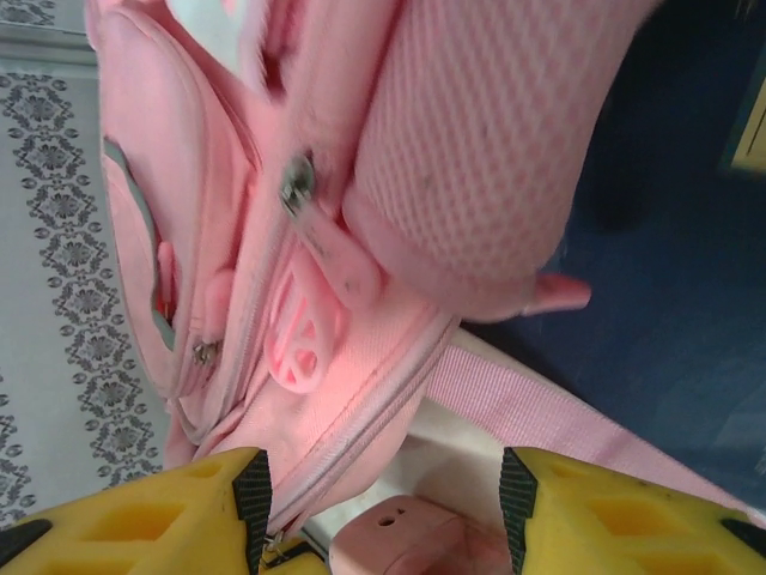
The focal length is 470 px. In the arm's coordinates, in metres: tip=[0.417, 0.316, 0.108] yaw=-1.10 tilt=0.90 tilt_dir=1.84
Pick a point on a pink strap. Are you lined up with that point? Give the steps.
Pink strap: at (540, 413)
Going straight down, the gripper lands at: (602, 354)
Error right in the image ≈ -0.019 m
Error up in the image ≈ -0.030 m
Image right, in the arm's axes = (cos(yaw), sin(yaw)) = (cos(-1.10), sin(-1.10)) = (0.454, -0.891)
Image up, in the arm's axes = (-sin(yaw), cos(yaw)) = (0.891, 0.454)
Move = error right × image right + error up × image up = -0.019 × (0.454, -0.891) + (-0.030) × (0.891, 0.454) = (-0.035, 0.003) m
Goal = tip + move = (0.417, 0.316) + (-0.035, 0.003) = (0.382, 0.319) m
Distance to move = √((-0.035)² + 0.003²) = 0.035 m
Lined up (within 0.02 m)? 0.035 ≥ 0.02, so no
